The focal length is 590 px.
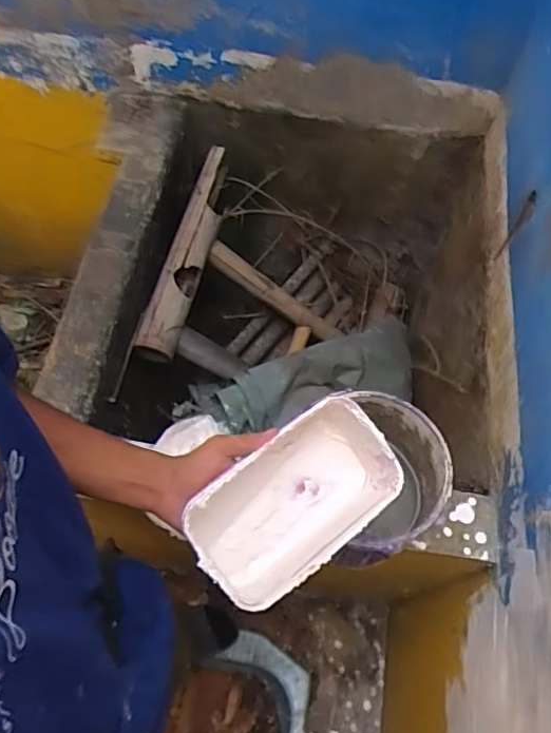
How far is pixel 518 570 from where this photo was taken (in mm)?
734

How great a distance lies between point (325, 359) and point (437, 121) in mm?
523

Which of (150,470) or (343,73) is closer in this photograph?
(150,470)

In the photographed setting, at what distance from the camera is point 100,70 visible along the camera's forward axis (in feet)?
3.907

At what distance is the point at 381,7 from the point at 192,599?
130.7 centimetres

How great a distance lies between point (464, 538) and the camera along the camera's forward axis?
0.824 metres

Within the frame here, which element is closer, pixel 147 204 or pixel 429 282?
pixel 147 204

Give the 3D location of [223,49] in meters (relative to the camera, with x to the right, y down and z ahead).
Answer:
(-0.097, -0.590, 1.089)

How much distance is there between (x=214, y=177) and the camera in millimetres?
1247

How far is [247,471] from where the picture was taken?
563 mm

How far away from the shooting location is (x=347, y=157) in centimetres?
127.7

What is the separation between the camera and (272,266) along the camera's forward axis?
5.546ft

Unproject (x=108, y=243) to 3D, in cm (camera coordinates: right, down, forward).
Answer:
(-30.3, -22.3, 106.2)

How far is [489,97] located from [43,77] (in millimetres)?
899

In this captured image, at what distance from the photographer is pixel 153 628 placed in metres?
0.629

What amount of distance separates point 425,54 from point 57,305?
4.424ft

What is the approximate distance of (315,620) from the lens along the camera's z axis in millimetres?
1475

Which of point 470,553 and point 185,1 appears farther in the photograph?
point 185,1

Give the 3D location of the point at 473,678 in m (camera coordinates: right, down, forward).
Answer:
(0.299, 0.472, 0.882)

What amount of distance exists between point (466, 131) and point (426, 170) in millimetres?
123

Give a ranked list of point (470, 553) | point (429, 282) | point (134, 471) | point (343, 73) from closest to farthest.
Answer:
1. point (134, 471)
2. point (470, 553)
3. point (343, 73)
4. point (429, 282)

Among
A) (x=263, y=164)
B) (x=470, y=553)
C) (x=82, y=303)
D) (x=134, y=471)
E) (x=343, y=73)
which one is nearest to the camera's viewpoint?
(x=134, y=471)

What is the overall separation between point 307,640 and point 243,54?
132.6cm
